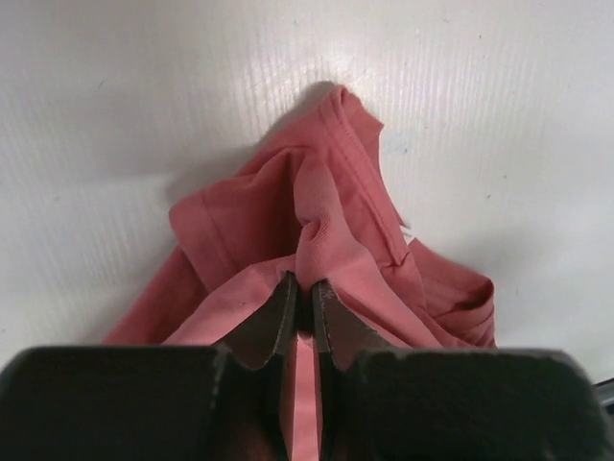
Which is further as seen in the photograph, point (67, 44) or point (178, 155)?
point (178, 155)

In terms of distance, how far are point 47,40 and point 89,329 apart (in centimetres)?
14.8

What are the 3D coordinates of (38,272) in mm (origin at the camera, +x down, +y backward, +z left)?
(18, -192, 139)

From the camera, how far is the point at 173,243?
0.207 m

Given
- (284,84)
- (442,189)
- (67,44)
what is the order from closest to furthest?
(67,44) < (284,84) < (442,189)

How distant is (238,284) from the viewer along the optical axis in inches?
6.78

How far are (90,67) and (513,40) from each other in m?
0.217

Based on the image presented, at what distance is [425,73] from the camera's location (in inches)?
7.96

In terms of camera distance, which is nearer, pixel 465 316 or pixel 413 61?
pixel 413 61

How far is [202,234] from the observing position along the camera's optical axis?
0.195 metres

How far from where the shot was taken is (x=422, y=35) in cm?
19.2

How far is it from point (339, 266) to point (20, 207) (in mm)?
153

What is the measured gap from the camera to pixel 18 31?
0.148m

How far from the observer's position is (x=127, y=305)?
213 millimetres

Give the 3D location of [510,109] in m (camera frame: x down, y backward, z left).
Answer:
(-0.078, -0.227, -0.124)

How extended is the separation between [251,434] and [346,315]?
54 millimetres

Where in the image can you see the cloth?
[317,220]

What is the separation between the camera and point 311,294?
0.380 ft
